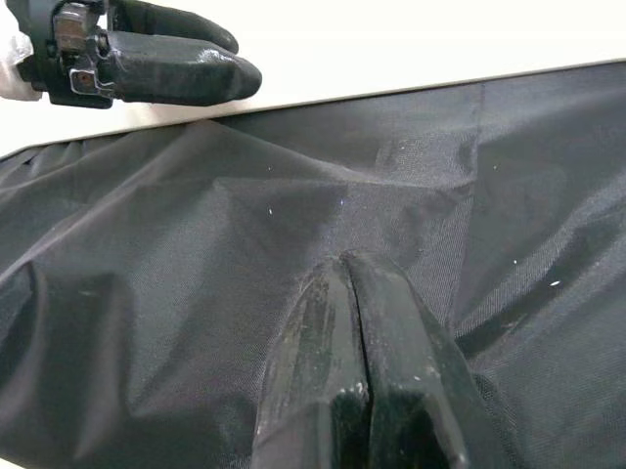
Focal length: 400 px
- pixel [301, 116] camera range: 0.184 m.
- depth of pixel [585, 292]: 0.108 m.
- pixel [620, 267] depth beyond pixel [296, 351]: 0.041 m.
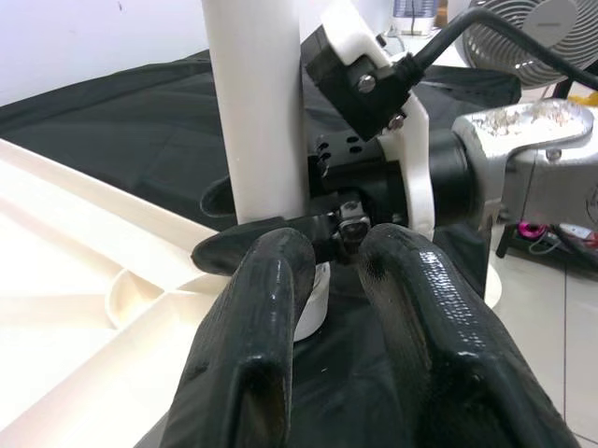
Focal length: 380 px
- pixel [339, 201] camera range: 0.172 m.
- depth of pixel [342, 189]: 0.174 m.
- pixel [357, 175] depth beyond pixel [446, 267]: 0.103 m.
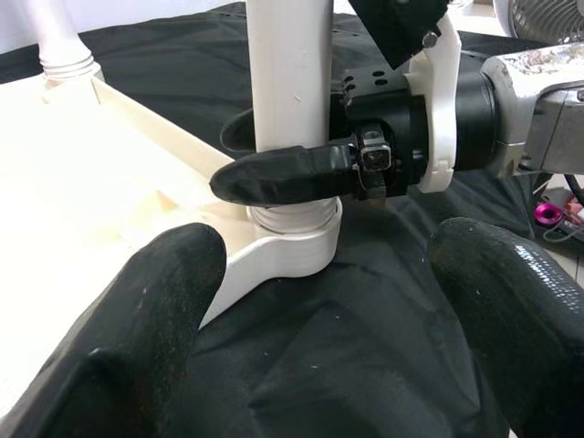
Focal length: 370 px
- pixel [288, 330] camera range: 0.194 m.
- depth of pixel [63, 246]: 0.224 m.
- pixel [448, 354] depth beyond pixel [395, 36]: 0.053 m.
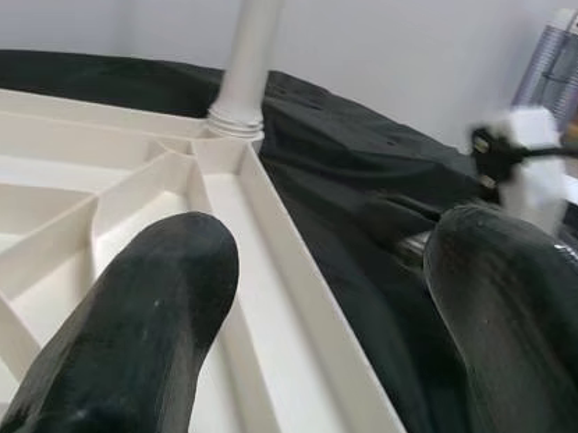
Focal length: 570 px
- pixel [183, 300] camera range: 0.074 m.
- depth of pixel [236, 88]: 0.438 m.
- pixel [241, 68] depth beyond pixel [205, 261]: 0.351 m.
